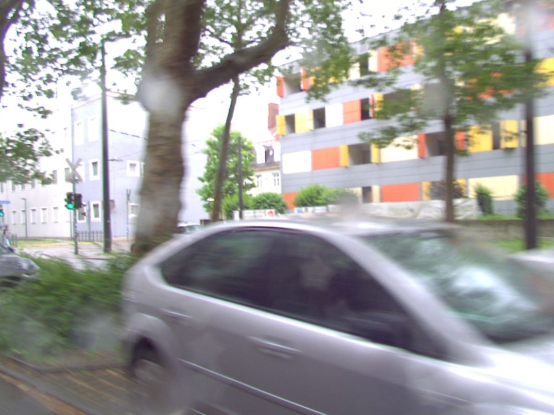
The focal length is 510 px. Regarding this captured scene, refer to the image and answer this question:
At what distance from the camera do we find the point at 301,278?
9.30 feet

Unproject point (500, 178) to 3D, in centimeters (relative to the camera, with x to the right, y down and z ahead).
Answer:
(1181, -150, 2629)

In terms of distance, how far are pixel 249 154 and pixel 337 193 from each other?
9029mm

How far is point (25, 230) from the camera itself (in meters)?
61.2

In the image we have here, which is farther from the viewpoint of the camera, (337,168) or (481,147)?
(337,168)

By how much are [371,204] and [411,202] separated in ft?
14.4

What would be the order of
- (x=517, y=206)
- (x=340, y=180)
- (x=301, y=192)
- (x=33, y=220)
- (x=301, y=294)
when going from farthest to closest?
1. (x=33, y=220)
2. (x=301, y=192)
3. (x=340, y=180)
4. (x=517, y=206)
5. (x=301, y=294)

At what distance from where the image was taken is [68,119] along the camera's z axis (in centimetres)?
5353

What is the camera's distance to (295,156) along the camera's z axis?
37049mm

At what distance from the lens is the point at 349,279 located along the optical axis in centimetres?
249

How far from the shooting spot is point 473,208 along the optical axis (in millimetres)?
27335

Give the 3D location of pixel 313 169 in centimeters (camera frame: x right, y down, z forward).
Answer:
(263, -253, 3575)

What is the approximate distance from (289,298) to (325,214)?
26.7 meters

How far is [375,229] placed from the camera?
26.0 m

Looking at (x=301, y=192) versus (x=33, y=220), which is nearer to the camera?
(x=301, y=192)

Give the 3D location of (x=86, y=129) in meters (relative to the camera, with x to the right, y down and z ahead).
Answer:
(-18.01, -7.24, 50.74)

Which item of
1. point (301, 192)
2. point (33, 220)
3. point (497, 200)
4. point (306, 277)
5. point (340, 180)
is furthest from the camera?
point (33, 220)

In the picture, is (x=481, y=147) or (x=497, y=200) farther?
(x=497, y=200)

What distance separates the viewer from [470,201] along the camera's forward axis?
27417mm

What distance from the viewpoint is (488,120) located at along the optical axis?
37.5ft

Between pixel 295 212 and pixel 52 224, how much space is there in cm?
3166

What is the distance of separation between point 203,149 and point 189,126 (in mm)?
2699

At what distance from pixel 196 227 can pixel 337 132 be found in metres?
24.0
